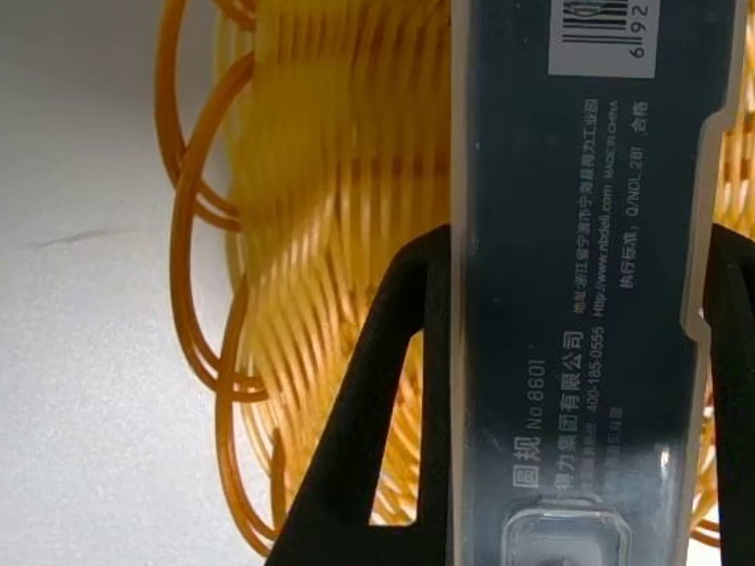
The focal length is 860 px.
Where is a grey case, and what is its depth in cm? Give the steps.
Location: (589, 212)
Opposite edges: (453, 241), (709, 244)
Apparent size = √((709 − 453)² + (244 − 241)²) = 256 px
Actual size ≈ 3.2 cm
Distance from the camera = focal length × actual size ÷ apparent size = 860 × 3.2 ÷ 256 = 10.8 cm
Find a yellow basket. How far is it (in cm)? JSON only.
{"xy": [306, 144], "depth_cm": 15.7}
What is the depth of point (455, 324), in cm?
11.2
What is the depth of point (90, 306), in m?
0.187
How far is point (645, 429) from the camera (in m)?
0.116
